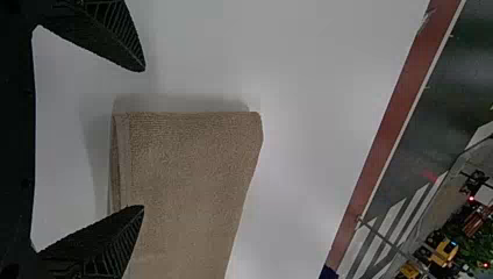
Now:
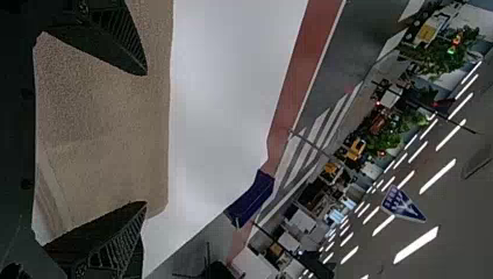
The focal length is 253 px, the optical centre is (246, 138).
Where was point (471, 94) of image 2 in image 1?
out of view
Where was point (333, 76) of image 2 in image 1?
[410, 163]
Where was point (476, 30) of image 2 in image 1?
out of view
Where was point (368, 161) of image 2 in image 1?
[463, 271]
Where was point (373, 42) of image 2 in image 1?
[460, 129]
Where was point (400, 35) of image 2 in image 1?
[492, 124]
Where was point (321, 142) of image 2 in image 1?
[396, 237]
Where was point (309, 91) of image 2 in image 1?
[382, 177]
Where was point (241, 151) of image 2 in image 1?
[307, 247]
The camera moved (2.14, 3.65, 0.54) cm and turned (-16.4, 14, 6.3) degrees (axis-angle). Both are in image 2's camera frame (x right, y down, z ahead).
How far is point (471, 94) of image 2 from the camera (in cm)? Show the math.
Same point in image 1: out of view, so can't triangulate
Estimated depth ≈ 739.9 cm
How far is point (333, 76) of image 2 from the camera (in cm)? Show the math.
Same point in image 1: (410, 163)
Lens distortion: small
Corrected for the turn = (410, 163) rotated by (16.4, -14, -6.3) degrees = (333, 78)
Disparity in y = 78 − 76 = 2 px, too small to triangulate
Estimated depth ≈ 395.9 cm
